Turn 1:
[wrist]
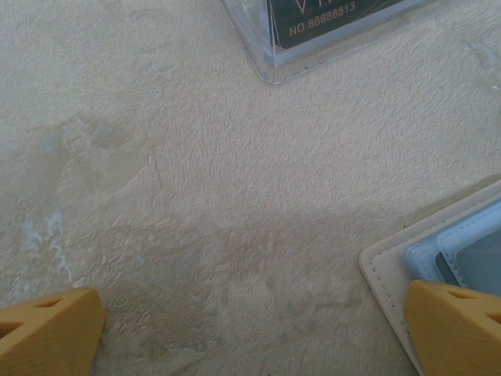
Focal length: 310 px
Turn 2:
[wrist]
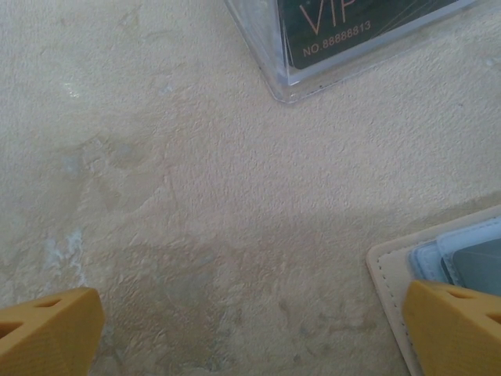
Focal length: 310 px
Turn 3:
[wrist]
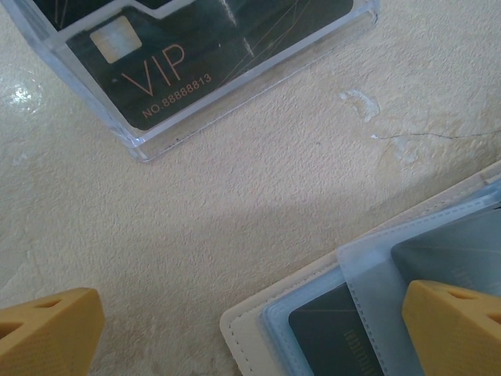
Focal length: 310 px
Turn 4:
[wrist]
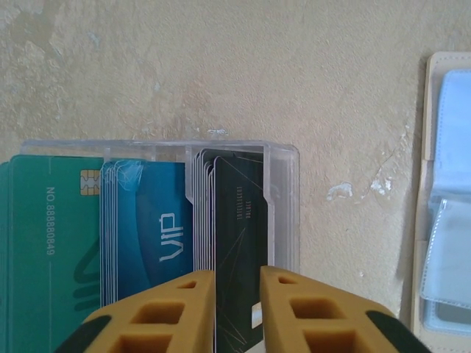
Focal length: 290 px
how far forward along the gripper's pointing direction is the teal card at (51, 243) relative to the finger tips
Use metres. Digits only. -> 0.021
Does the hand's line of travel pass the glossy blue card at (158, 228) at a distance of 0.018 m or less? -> no
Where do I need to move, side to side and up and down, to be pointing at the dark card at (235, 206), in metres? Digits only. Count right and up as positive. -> (+0.000, +0.006)
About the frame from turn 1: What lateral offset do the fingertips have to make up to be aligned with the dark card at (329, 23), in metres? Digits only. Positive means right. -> +0.027
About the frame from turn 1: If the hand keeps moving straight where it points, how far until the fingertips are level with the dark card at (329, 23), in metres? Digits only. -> 0.049
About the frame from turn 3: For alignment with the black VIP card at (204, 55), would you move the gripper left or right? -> left
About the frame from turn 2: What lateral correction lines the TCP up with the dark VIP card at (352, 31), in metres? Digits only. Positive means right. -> +0.034
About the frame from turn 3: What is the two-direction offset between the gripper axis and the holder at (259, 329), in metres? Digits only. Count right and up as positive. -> (+0.003, -0.016)
